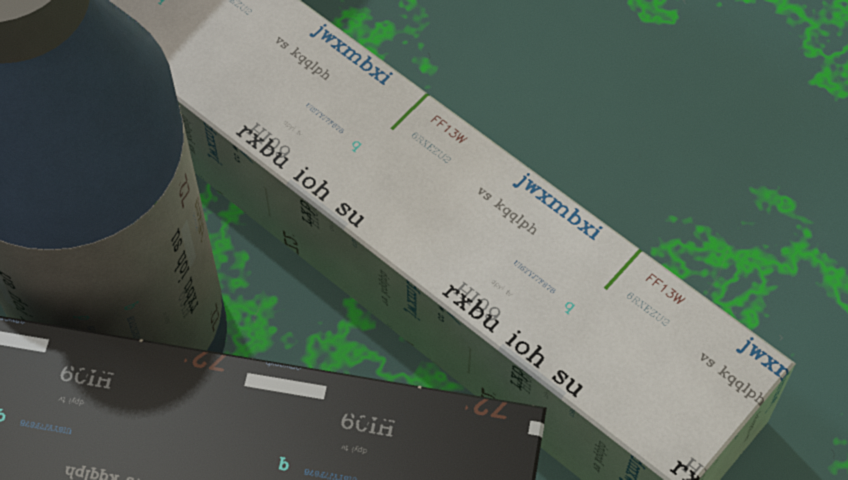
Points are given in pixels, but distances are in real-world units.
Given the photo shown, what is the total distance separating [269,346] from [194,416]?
0.311 feet

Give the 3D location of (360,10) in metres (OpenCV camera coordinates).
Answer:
(-0.018, -0.067, 0.509)

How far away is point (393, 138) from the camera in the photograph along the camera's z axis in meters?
0.44

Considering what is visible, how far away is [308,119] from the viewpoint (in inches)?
17.58

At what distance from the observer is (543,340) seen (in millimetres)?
418

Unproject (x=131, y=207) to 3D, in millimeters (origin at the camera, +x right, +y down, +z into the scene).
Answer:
(-60, -7, 361)

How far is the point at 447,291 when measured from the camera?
424 mm

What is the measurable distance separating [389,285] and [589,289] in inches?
2.00

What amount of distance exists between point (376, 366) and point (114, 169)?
0.13m

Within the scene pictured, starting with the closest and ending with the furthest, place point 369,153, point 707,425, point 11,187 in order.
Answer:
point 11,187
point 707,425
point 369,153

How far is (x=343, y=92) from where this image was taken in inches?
17.73

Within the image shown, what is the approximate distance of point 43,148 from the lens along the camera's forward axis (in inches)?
13.34

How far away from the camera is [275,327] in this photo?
46.2 cm

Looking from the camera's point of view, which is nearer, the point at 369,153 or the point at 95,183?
the point at 95,183

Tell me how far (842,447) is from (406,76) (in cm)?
15.9

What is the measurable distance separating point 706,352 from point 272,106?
12.6cm

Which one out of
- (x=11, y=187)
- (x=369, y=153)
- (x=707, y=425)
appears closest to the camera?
(x=11, y=187)

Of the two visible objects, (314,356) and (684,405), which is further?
(314,356)

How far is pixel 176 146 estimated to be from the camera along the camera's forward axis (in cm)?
36.8

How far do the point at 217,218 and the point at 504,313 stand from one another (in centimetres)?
9.7

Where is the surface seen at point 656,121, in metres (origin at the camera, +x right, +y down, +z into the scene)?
(0.065, -0.033, 0.492)

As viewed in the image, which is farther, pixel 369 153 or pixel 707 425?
pixel 369 153

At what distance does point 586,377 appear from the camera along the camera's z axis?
414 millimetres
